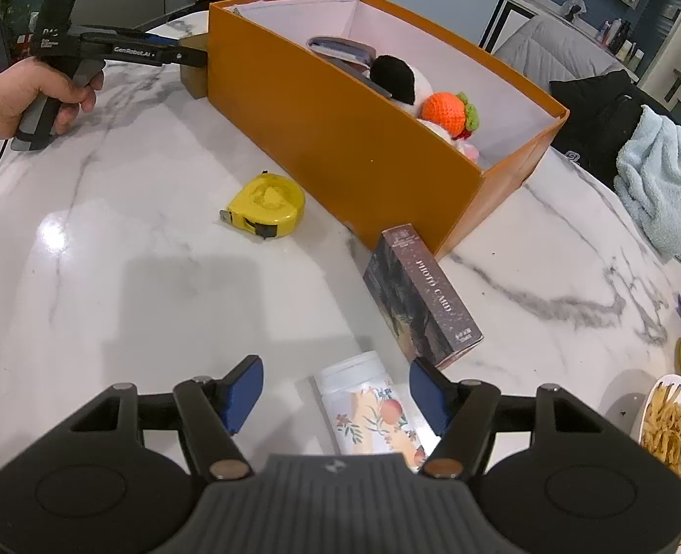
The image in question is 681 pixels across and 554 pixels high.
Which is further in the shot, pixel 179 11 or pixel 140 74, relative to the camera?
pixel 179 11

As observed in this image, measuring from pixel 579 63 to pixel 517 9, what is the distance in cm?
104.2

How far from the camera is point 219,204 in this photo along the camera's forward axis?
28.0 cm

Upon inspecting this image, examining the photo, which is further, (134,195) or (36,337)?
(134,195)

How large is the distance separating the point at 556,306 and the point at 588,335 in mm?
47

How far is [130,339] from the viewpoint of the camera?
20.9 cm

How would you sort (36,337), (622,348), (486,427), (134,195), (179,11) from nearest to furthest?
1. (486,427)
2. (36,337)
3. (134,195)
4. (622,348)
5. (179,11)

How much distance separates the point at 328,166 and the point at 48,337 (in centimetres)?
24.1

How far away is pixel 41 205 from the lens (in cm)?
24.3

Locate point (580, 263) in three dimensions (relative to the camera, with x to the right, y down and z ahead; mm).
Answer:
(264, -15, 340)

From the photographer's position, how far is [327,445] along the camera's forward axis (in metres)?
0.20

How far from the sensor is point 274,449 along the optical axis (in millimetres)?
196

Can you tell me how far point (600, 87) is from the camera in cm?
55.0

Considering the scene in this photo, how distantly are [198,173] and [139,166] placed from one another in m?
0.06

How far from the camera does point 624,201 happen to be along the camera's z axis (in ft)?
1.45

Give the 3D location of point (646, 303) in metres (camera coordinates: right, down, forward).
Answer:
(0.384, 0.033, 0.339)

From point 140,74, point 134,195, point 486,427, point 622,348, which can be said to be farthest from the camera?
point 140,74

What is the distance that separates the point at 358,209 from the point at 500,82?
0.22 metres

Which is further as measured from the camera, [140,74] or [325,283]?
[140,74]

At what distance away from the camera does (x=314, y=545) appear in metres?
0.04

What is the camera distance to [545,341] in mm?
275

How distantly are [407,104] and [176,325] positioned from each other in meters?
0.26

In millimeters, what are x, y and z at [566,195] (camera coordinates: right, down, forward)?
(295, -106, 404)
